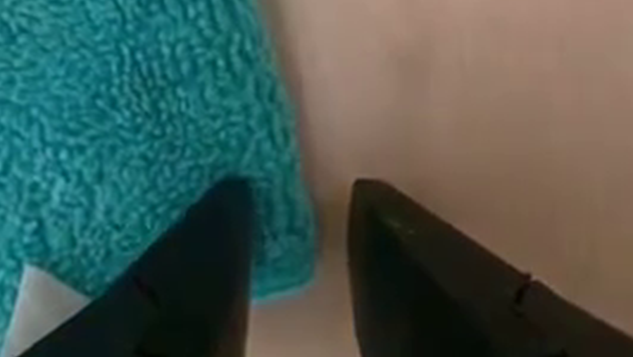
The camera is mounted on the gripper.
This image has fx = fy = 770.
How far off is the spot at pixel (127,5) from whoever took this picture? Answer in a sentence.

The distance from the camera to the spot at pixel (127,5) is 11.3 cm.

Estimate the camera's range to the spot at pixel (496,296). Answer in a sentence.

The camera sees the spot at pixel (496,296) at a depth of 7.5 cm.

Depth order question: does the spot at pixel (158,282) come after the spot at pixel (255,279) going away from the camera?

no

Given the spot at pixel (201,255) and the spot at pixel (98,32), return the one closer to the camera. Answer in a sentence.

Of the spot at pixel (201,255) and the spot at pixel (98,32), the one in front from the camera's view is the spot at pixel (201,255).

I'd like the distance from the camera to the spot at pixel (234,189). Answer in a sentence.

The scene depth at the spot at pixel (234,189) is 10.2 cm.

what's the real distance the spot at pixel (158,282) to the spot at pixel (127,5)
Reply in plain English.

Straight-line distance, the spot at pixel (158,282) to the spot at pixel (127,5): 5.5 cm.

